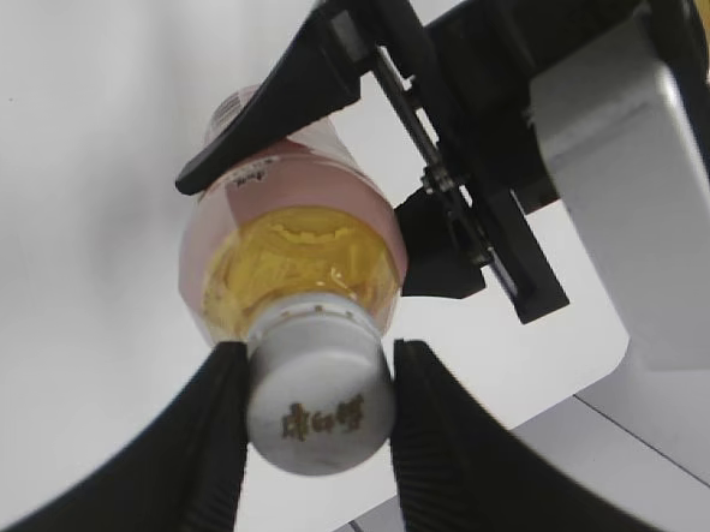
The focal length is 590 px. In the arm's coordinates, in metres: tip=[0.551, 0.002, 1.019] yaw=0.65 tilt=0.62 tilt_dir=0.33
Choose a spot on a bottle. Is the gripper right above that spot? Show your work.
Bottle: pixel (302, 240)
Where the gripper would land: (26, 80)
Offset right in the picture ≈ 0.012 m
Offset up in the picture ≈ 0.020 m (measured in the arm's xy plane; from this camera angle, the point appears below the landing spot)
Picture right, in the arm's axes = (cos(yaw), sin(yaw)) = (cos(0.65), sin(0.65)) = (0.796, 0.605)
Picture up, in the arm's axes = (-sin(yaw), cos(yaw)) = (-0.605, 0.796)
Move = offset right × picture right + offset up × picture up = 0.012 × (0.796, 0.605) + 0.020 × (-0.605, 0.796) = (-0.003, 0.023) m
Goal = tip + move = (0.551, 0.002) + (-0.003, 0.023) = (0.548, 0.025) m
Distance to move = √((-0.003)² + 0.023²) = 0.023 m
Lined up (within 0.02 m)? 0.023 ≥ 0.02, so no
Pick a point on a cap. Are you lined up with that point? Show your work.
Cap: pixel (321, 408)
Where the gripper would land: (26, 80)
Offset right in the picture ≈ -0.009 m (measured in the arm's xy plane; from this camera angle, the point appears right of the landing spot)
Offset up in the picture ≈ 0.011 m (measured in the arm's xy plane; from this camera angle, the point appears below the landing spot)
Picture right, in the arm's axes = (cos(yaw), sin(yaw)) = (cos(0.65), sin(0.65)) = (0.796, 0.605)
Picture up, in the arm's axes = (-sin(yaw), cos(yaw)) = (-0.605, 0.796)
Move = offset right × picture right + offset up × picture up = -0.009 × (0.796, 0.605) + 0.011 × (-0.605, 0.796) = (-0.014, 0.003) m
Goal = tip + move = (0.551, 0.002) + (-0.014, 0.003) = (0.537, 0.005) m
Distance to move = √((-0.014)² + 0.003²) = 0.014 m
Lined up (within 0.02 m)? 0.014 < 0.02, so yes
